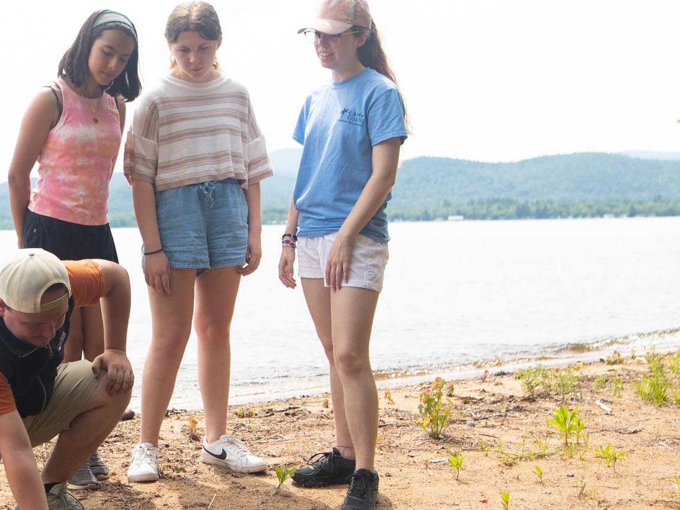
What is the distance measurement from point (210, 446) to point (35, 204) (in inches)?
58.0

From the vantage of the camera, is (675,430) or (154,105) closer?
(154,105)

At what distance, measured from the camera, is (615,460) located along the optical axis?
176 inches

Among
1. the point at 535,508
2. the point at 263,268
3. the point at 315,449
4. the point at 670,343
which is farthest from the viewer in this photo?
the point at 263,268

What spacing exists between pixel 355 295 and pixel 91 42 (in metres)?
1.57

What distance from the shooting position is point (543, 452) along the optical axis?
4.67m

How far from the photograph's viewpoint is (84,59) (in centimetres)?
400

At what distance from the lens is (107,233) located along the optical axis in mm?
4197

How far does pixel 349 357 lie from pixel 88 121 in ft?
5.06

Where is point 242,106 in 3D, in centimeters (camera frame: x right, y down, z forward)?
(-47, -70, 439)

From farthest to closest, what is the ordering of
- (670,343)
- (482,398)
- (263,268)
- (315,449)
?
1. (263,268)
2. (670,343)
3. (482,398)
4. (315,449)

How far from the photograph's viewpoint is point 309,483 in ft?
13.7

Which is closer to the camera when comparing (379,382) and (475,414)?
(475,414)

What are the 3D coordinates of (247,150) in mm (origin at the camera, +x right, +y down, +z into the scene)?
(-452, -499, 4442)

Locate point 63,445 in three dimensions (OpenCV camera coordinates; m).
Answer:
(-1.10, 0.76, 3.55)

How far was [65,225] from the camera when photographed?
4042 millimetres

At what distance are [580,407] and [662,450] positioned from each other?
120 centimetres

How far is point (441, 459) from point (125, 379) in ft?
6.01

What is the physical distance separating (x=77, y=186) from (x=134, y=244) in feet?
204

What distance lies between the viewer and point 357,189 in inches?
160

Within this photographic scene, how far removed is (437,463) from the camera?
180 inches

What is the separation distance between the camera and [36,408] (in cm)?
338

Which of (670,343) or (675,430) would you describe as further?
(670,343)
